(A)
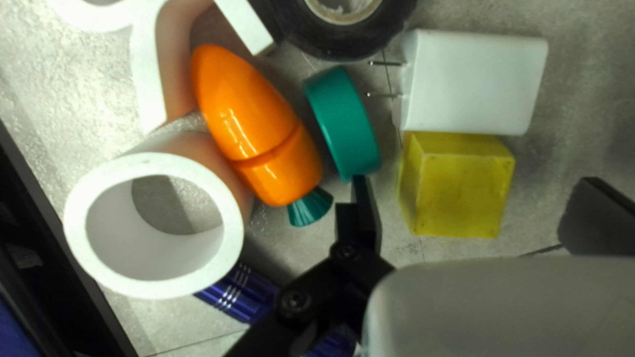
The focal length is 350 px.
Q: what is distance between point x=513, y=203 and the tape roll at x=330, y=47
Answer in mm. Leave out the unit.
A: 129
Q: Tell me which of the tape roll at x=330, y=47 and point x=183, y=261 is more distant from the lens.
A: point x=183, y=261
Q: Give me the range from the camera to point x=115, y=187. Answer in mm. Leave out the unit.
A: 142
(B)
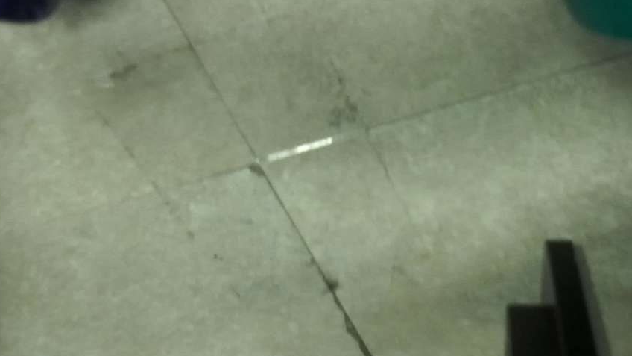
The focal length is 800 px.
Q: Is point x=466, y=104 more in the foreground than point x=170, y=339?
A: Yes.
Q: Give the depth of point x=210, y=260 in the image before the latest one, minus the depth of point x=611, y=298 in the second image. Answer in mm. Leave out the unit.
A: -59
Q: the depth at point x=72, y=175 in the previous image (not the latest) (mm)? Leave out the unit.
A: 166
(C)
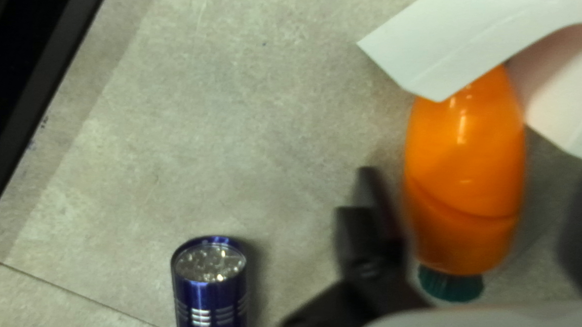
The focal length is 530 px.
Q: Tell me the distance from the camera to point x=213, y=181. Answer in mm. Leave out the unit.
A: 169
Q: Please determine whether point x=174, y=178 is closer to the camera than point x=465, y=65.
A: No.
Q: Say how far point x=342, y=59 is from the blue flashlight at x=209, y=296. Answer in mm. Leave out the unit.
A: 82
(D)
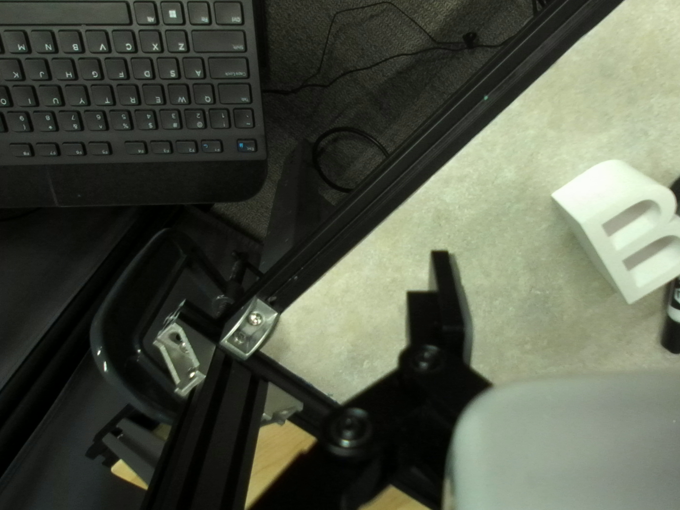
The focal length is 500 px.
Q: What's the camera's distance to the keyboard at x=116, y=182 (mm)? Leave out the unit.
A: 452
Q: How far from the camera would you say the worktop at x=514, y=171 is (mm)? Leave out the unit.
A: 274
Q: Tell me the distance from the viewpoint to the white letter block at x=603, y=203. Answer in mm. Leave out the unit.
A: 245
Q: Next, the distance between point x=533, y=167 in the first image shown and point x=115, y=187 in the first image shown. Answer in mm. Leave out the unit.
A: 195
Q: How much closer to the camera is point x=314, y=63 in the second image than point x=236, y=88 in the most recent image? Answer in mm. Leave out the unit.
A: 241
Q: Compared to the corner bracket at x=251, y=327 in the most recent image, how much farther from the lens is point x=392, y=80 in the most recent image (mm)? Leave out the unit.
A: 749
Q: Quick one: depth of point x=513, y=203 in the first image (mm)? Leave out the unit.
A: 186
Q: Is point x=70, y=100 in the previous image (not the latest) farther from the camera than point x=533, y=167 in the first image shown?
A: No.
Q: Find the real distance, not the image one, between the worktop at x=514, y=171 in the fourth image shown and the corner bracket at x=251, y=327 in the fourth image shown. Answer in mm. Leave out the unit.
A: 180
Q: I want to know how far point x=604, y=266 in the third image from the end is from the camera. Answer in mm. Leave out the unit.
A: 192
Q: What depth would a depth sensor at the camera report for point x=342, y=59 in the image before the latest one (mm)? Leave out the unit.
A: 158
